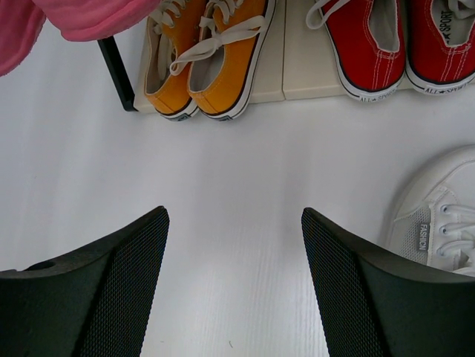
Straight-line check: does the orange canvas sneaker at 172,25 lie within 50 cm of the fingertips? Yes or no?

yes

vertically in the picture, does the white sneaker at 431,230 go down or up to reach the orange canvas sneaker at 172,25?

up

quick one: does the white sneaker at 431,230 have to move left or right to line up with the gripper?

left

